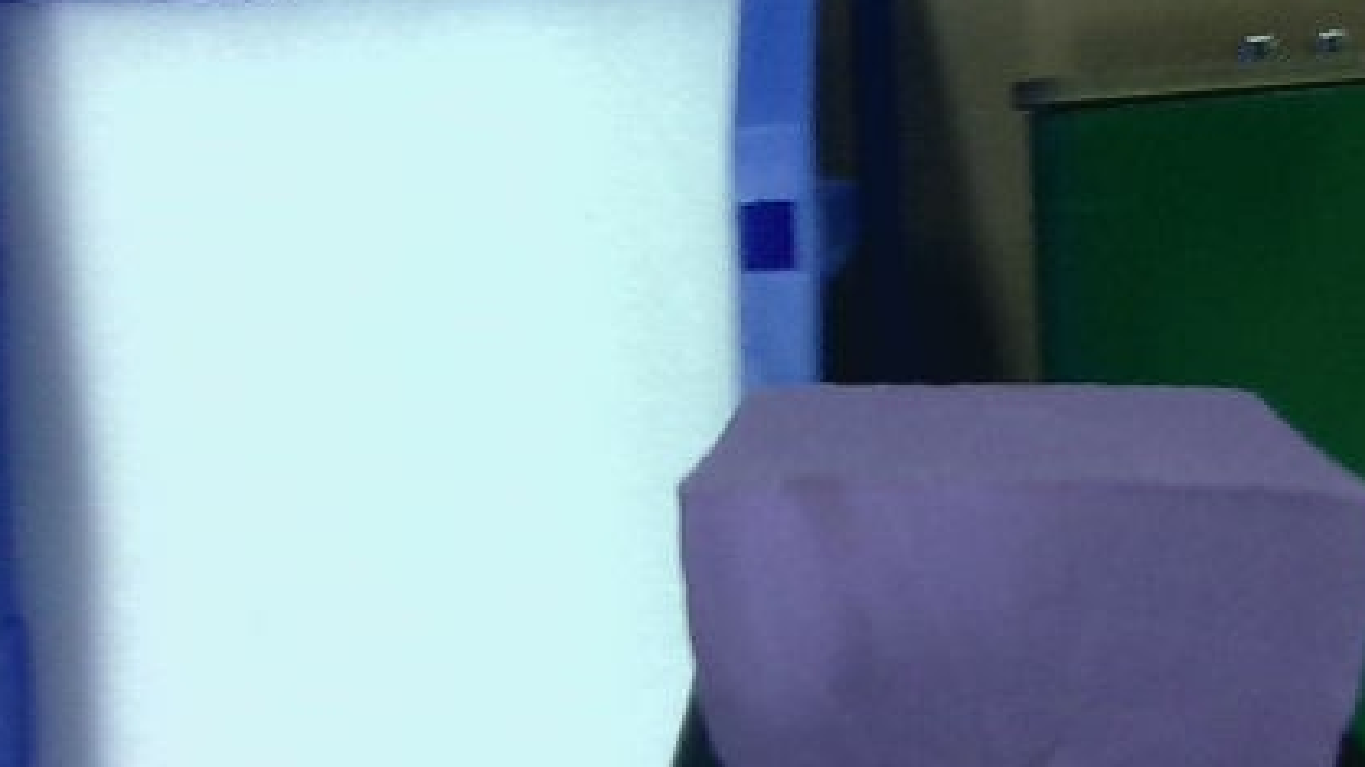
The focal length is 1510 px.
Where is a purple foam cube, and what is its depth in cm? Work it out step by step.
Location: (1027, 641)
Endpoints: (700, 682), (1356, 682)
Apparent size = 1356 - 700 = 656 px
Physical size: about 5.5 cm
Distance from the camera = focal length * physical size / apparent size = 1510 * 5.5 / 656 = 12.7 cm
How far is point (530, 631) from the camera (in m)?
0.311
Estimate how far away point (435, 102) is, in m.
0.310
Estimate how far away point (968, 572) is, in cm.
12.7
